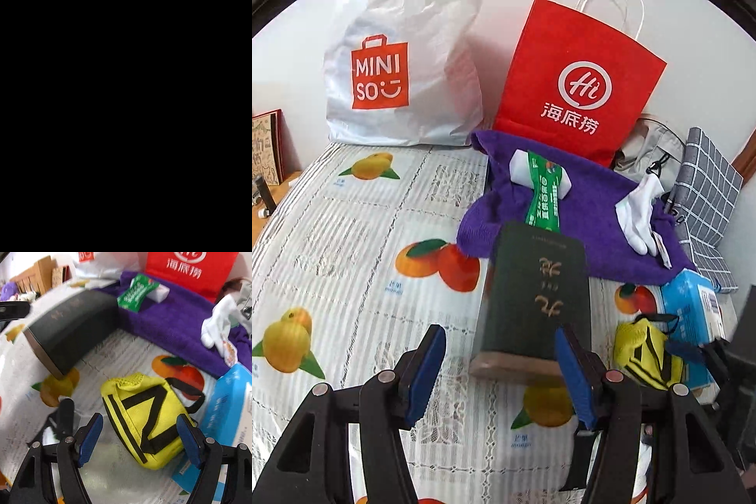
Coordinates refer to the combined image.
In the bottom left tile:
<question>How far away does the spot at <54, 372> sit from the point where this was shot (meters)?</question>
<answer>0.136</answer>
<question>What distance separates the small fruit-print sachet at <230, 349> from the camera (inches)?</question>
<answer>6.0</answer>
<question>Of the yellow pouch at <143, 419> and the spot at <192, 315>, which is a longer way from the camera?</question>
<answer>spot at <192, 315></answer>
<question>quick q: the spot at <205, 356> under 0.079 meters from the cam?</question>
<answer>No</answer>
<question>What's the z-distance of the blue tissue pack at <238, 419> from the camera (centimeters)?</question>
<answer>7.6</answer>
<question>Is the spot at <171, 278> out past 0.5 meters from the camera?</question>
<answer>No</answer>
